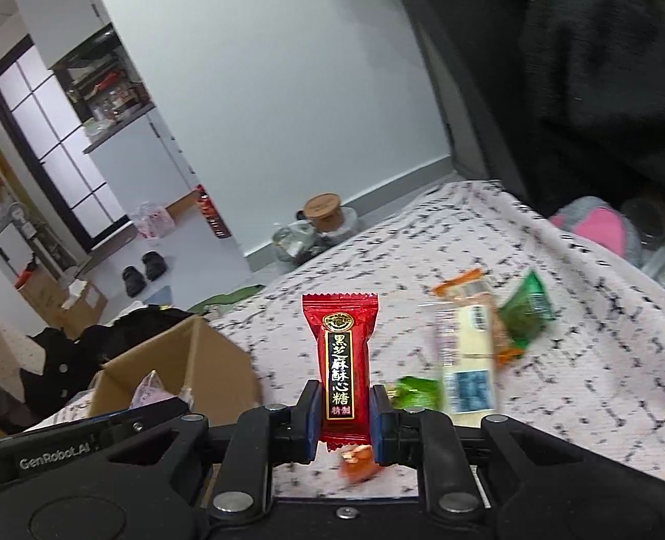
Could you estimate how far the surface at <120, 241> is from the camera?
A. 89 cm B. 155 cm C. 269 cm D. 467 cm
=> C
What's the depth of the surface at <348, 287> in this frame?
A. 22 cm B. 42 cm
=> B
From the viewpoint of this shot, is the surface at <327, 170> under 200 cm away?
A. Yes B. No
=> A
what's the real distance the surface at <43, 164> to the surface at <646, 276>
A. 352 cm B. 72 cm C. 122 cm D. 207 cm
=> A
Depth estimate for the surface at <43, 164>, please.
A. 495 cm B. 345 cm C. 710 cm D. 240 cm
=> D
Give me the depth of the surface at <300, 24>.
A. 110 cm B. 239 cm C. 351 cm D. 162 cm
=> A
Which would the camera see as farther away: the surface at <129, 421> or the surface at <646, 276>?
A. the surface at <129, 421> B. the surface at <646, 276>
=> B
